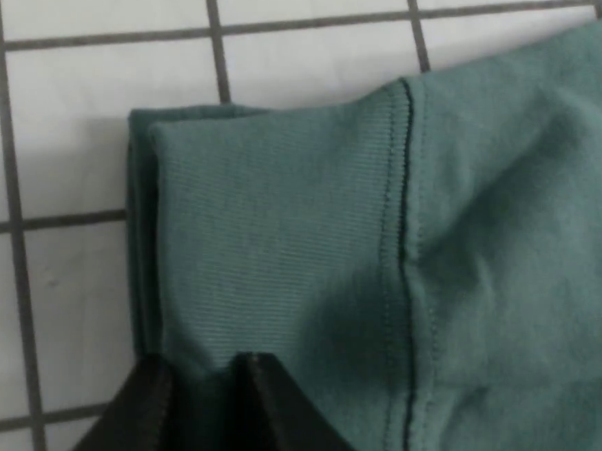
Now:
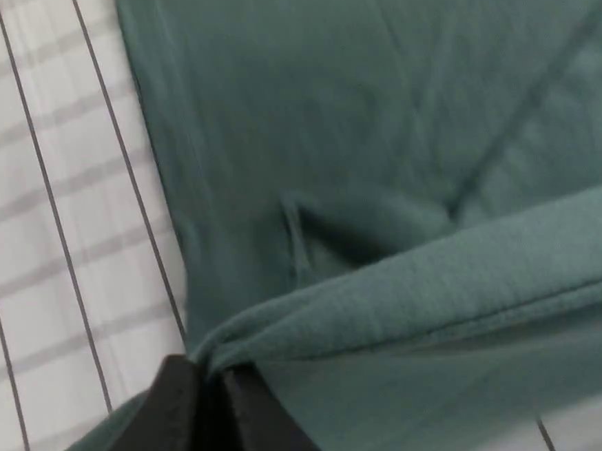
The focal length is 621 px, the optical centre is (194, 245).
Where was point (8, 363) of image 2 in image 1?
out of view
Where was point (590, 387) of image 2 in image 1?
out of view
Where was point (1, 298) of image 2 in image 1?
out of view
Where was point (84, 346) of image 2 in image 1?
out of view
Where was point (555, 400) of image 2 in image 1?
out of view
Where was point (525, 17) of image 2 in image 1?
out of view
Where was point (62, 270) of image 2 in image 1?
out of view
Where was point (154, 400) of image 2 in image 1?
on the gripper
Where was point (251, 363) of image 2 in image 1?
on the gripper
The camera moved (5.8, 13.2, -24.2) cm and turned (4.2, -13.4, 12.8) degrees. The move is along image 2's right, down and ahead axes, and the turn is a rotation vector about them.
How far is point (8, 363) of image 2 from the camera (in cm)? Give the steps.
Match in image 1: out of view, so can't triangulate
Depth by eye ≈ 33.9 cm
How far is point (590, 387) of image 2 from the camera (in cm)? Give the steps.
Match in image 1: out of view, so can't triangulate
Depth by eye ≈ 27.8 cm
